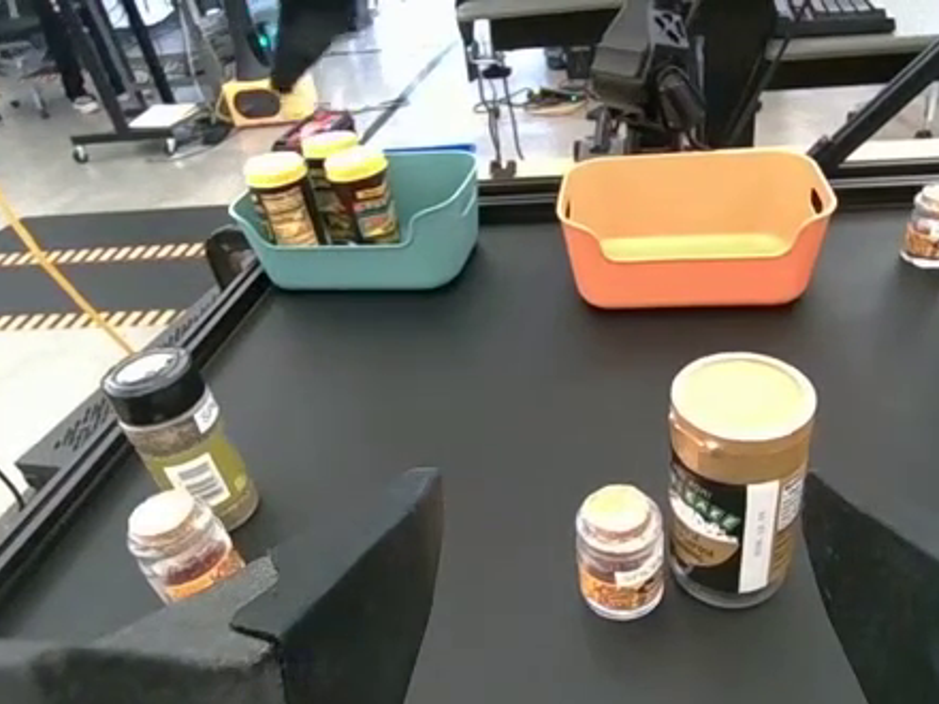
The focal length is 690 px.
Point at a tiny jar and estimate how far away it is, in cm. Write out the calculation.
Position in the image: (622, 542)
Edges: (617, 485), (623, 619)
Span in pixels = √((623 − 617)² + (619 − 485)²) = 134 px
True span ≈ 6.5 cm
Distance from the camera = focal length × true span / span in pixels = 690 × 6.5 / 134 = 33.5 cm
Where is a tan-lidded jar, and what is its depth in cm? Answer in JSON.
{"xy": [745, 397], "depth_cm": 28.9}
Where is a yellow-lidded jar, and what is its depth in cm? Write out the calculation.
Position in the image: (276, 171)
Edges: (270, 154), (295, 244)
Span in pixels = √((295 − 270)² + (244 − 154)²) = 93 px
True span ≈ 7.8 cm
Distance from the camera = focal length × true span / span in pixels = 690 × 7.8 / 93 = 57.9 cm
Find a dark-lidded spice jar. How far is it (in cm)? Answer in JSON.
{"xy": [156, 391], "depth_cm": 34.5}
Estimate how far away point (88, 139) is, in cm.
376.7
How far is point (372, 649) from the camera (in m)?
0.077
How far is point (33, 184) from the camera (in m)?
3.587
